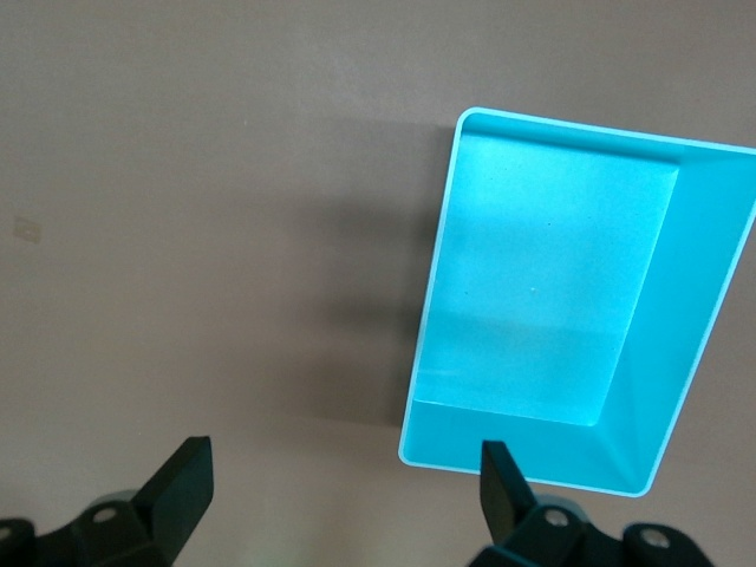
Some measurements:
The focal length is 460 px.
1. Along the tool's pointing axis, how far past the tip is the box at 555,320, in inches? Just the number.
12.5
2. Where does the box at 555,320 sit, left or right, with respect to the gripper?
right
